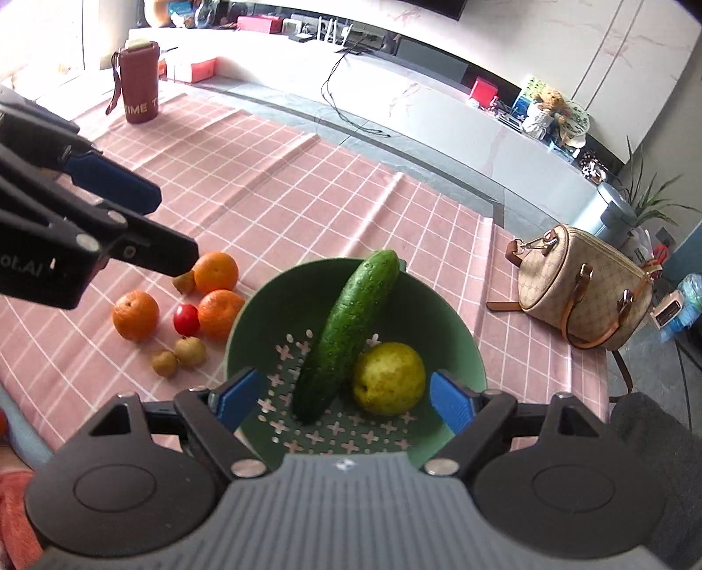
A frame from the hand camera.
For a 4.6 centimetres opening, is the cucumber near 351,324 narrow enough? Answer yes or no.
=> yes
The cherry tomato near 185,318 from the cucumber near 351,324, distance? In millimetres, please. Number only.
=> 147
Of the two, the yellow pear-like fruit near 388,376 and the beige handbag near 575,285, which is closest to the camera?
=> yellow pear-like fruit
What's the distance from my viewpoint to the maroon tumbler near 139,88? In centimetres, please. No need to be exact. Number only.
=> 41
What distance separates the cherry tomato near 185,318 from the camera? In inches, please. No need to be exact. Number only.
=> 10
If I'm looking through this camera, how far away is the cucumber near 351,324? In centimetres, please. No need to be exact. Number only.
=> 24
